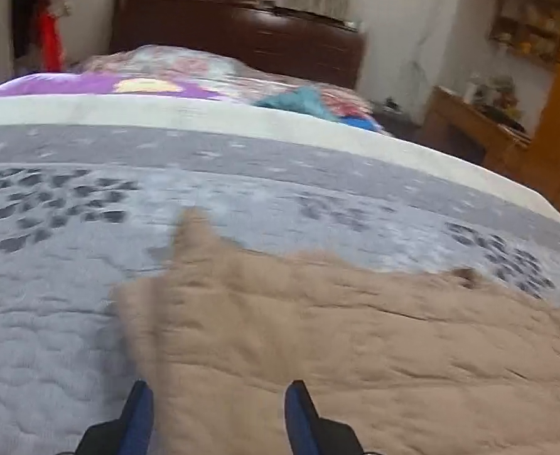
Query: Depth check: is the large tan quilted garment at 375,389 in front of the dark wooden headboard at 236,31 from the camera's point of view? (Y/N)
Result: Y.
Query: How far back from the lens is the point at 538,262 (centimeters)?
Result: Roughly 55.6 centimeters.
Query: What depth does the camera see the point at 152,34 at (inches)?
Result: Roughly 101.5 inches.
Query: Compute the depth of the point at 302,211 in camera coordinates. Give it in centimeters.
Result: Roughly 44.9 centimeters.
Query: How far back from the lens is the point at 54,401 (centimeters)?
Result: Roughly 18.3 centimeters.
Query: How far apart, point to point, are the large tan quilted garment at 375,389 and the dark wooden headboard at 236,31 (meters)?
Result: Roughly 2.948 meters.
